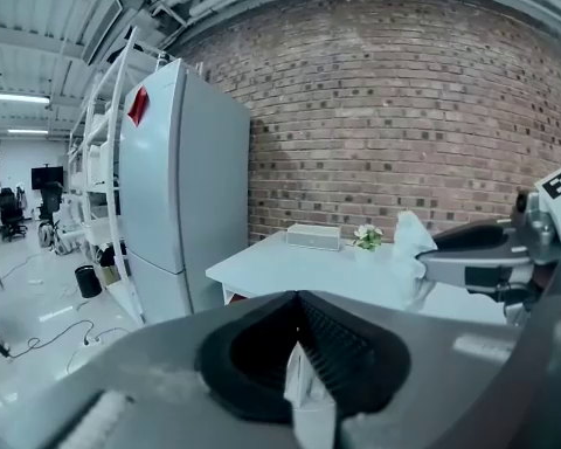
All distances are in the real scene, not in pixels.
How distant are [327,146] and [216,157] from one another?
22.69 inches

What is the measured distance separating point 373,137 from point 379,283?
0.697m

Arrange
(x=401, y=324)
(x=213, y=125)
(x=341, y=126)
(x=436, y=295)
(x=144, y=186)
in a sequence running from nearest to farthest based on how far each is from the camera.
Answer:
(x=401, y=324)
(x=436, y=295)
(x=144, y=186)
(x=213, y=125)
(x=341, y=126)

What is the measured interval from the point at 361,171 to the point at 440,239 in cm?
77.7

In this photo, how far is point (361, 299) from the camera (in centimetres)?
45.3

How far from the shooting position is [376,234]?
602mm

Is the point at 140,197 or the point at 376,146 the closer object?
the point at 140,197

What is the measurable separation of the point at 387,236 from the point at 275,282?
65.9 centimetres

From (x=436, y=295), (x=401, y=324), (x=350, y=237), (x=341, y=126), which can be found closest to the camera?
(x=401, y=324)

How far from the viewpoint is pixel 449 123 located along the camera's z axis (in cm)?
57.0

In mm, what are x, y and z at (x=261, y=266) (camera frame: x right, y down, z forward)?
(-71, 154, 652)

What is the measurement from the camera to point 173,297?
2.292 feet

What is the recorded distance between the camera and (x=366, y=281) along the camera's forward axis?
53.7 centimetres

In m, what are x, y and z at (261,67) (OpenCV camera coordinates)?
(-0.146, -1.032, 0.894)

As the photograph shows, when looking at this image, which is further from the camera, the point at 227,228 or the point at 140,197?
the point at 227,228

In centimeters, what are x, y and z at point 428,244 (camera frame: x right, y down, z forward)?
(14.4, 2.5, 14.2)

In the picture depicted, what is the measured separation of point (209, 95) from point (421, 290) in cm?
92.8

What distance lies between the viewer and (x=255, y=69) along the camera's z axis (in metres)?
0.914

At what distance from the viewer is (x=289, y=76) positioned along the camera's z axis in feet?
2.764

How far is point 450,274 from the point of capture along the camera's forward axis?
0.376ft

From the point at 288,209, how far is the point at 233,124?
1.882 ft

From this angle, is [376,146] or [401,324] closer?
[401,324]

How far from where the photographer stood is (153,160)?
0.574 m
